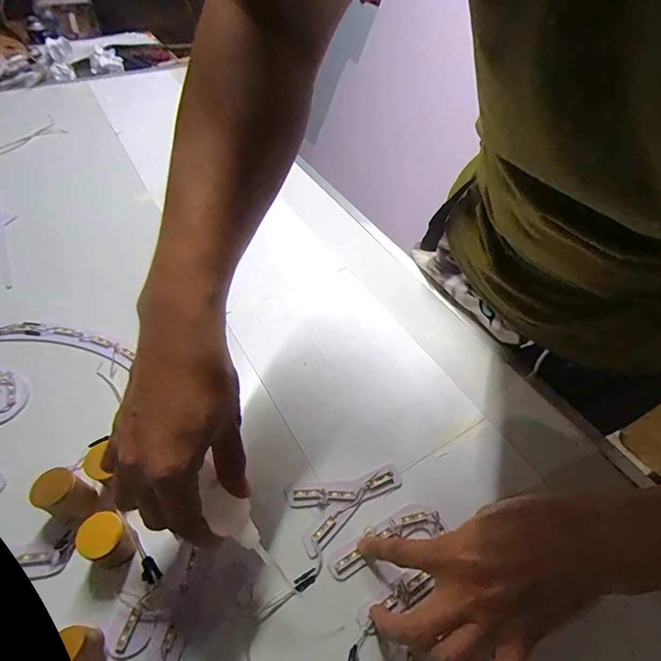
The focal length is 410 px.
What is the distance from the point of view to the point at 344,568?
1.156 ft

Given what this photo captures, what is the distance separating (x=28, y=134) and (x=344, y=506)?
895 millimetres

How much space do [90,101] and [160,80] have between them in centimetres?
20.4

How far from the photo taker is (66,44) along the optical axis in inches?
40.32

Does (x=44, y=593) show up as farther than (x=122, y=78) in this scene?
No

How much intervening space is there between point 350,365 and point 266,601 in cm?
25.2

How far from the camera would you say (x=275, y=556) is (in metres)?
0.355

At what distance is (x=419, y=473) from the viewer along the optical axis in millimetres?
410

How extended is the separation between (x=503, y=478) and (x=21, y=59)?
51.40 inches

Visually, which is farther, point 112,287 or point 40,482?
point 112,287

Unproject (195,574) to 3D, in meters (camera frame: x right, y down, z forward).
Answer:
(-0.111, 0.202, 0.340)

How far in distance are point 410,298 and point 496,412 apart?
194 mm

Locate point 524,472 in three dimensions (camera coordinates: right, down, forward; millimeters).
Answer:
(196, 144, 416)

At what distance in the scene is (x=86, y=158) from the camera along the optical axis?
0.846m

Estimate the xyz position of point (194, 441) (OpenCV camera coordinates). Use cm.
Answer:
(-8.2, 6.7, 24.9)

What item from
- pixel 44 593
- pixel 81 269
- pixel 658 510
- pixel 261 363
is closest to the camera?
pixel 658 510

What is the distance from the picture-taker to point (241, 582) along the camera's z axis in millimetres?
342

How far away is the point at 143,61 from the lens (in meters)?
1.078

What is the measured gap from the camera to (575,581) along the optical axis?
27.0 centimetres

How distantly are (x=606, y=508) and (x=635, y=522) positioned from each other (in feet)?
0.055

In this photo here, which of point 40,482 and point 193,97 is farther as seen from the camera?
point 40,482

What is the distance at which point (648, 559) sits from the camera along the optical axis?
0.858ft

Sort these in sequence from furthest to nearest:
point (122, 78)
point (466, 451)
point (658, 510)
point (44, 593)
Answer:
point (122, 78) > point (466, 451) > point (44, 593) > point (658, 510)
